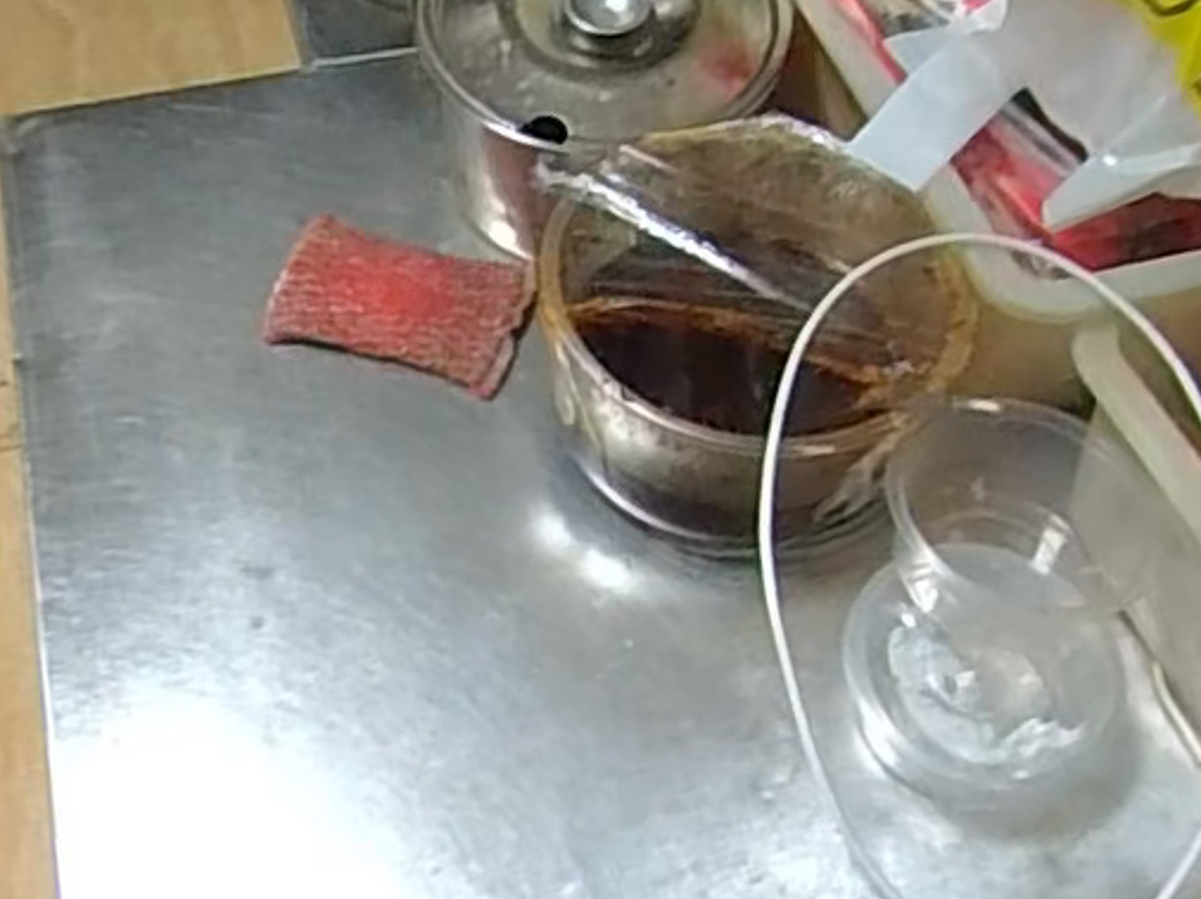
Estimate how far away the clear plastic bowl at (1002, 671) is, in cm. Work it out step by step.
Endpoints: (844, 670), (1125, 670)
True size ≈ 11.2 cm
Apparent size = 1125 - 844 = 281 px
Focal length ≈ 1350 px
Distance from the camera = focal length × true size / apparent size = 1350 × 11.2 / 281 = 53.8 cm
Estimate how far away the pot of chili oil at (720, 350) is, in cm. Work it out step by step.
Endpoints: (539, 324), (976, 324)
True size ≈ 18.9 cm
Apparent size = 976 - 539 = 437 px
Distance from the camera = focal length × true size / apparent size = 1350 × 18.9 / 437 = 58.4 cm
